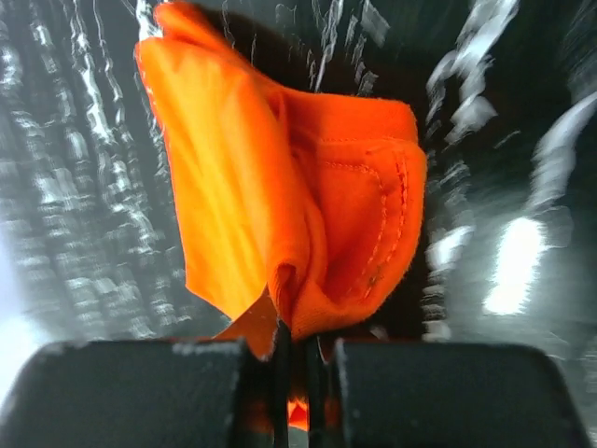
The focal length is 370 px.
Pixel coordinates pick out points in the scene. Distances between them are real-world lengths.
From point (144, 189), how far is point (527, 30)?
30.4cm

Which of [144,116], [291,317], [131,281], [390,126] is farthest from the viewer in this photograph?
[131,281]

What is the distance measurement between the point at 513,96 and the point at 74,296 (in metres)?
0.591

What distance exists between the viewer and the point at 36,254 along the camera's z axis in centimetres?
55.6

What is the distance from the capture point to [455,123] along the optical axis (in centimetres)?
17.2

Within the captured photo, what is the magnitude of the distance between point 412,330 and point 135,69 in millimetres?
278

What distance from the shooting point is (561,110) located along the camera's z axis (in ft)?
0.488

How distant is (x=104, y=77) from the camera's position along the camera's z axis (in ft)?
1.003

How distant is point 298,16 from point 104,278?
394 millimetres

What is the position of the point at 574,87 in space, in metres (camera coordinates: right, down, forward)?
(0.108, -0.056, 0.144)

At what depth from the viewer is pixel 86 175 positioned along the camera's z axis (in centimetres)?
38.3

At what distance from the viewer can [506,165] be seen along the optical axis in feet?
0.546

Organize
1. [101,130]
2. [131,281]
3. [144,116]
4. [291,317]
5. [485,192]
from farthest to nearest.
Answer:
[131,281], [101,130], [144,116], [485,192], [291,317]

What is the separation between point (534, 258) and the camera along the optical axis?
174 mm

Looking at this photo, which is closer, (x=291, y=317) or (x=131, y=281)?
(x=291, y=317)

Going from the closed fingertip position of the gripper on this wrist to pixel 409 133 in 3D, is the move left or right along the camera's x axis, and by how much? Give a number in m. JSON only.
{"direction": "right", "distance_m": 0.047}

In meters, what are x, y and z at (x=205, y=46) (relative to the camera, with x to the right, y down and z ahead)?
(-0.056, -0.105, 0.209)

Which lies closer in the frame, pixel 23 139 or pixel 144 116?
pixel 144 116

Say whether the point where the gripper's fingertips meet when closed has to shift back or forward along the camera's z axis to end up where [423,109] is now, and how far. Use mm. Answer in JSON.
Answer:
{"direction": "forward", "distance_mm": 29}

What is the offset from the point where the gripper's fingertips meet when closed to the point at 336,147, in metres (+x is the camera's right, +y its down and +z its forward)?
(0.016, -0.052, 0.000)

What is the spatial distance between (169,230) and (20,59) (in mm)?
244

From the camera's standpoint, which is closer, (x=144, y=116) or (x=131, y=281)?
(x=144, y=116)

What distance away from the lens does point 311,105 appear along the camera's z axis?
0.157m

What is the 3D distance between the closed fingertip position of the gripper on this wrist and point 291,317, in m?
0.054

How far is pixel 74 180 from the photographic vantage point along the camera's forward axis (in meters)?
0.403

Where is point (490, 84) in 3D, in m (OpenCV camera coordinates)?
(0.083, -0.063, 0.159)

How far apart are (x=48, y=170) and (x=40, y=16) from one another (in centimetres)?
17.3
